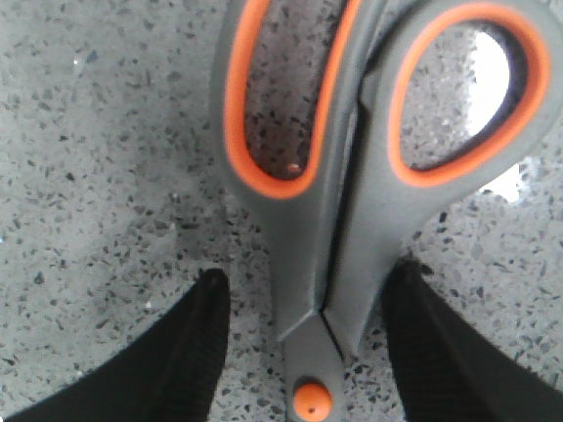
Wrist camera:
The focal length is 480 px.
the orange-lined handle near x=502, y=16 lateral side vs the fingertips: right
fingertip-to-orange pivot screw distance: 3 cm
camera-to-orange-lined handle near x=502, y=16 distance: 11 cm
